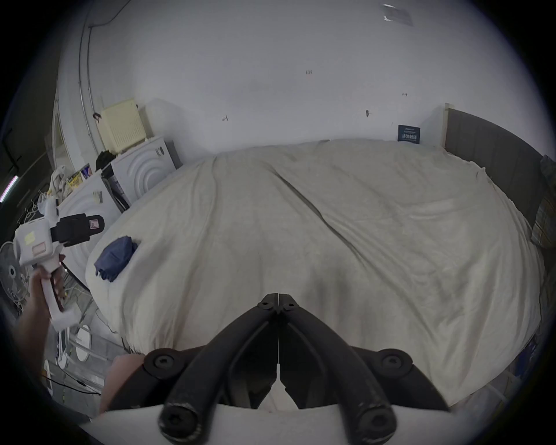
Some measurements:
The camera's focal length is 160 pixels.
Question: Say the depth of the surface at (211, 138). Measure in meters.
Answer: 1.153 meters

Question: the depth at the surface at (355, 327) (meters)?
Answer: 0.189 meters

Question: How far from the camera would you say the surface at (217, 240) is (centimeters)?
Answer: 37.6 centimeters

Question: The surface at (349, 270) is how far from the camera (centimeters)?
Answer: 26.0 centimeters

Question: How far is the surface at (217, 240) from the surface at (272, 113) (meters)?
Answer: 0.955 meters

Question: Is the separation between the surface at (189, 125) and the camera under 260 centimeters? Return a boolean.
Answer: true

